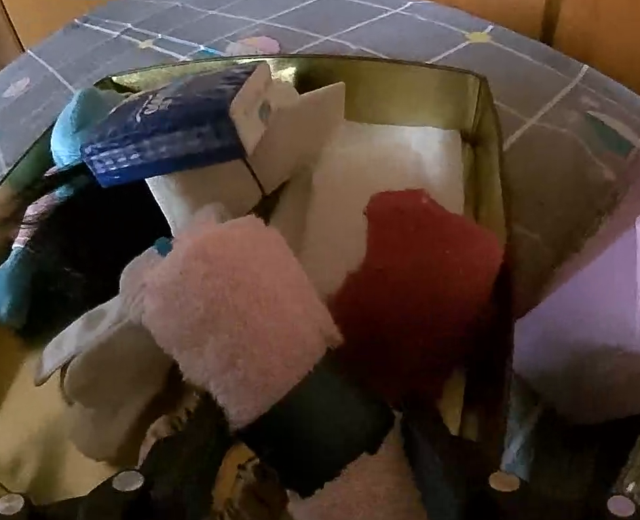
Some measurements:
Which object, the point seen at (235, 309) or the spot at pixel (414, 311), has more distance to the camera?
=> The spot at pixel (414, 311), it's more distant.
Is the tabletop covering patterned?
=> Yes, it's patterned.
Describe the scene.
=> An open container with a shiny gold-toned inside holds a jumble of items, including pieces of pink, red and dark material and a dark blue box. It rests on a grey surface patterned with pale lines and small shapes. Something light purple is at the right, and dark parts with round silvery ends are along the bottom edge.
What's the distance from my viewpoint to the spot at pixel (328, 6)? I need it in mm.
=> That's 418 mm.
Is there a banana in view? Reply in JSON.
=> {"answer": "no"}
